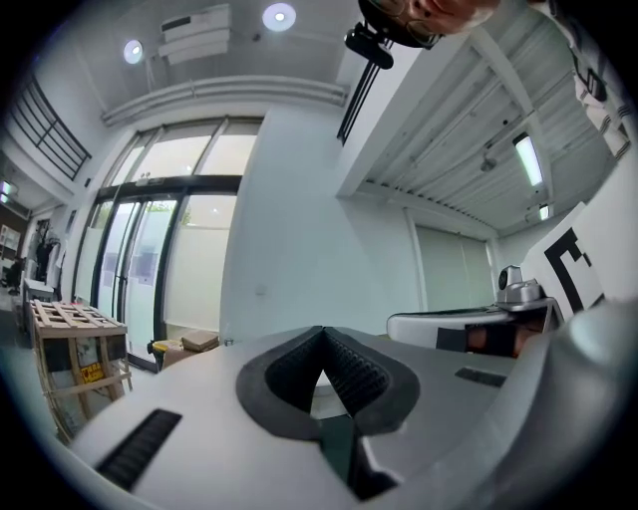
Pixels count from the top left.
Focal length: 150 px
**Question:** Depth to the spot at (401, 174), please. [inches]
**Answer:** Depth: 68.1 in.

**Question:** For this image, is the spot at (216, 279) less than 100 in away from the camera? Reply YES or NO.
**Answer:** YES

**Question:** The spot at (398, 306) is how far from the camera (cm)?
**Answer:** Maybe 164.7 cm.

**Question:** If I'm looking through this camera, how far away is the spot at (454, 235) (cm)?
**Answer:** Looks like 263.1 cm.

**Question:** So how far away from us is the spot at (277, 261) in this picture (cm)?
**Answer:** Depth: 144.9 cm.

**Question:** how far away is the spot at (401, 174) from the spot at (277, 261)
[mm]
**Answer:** The distance is about 1892 mm.

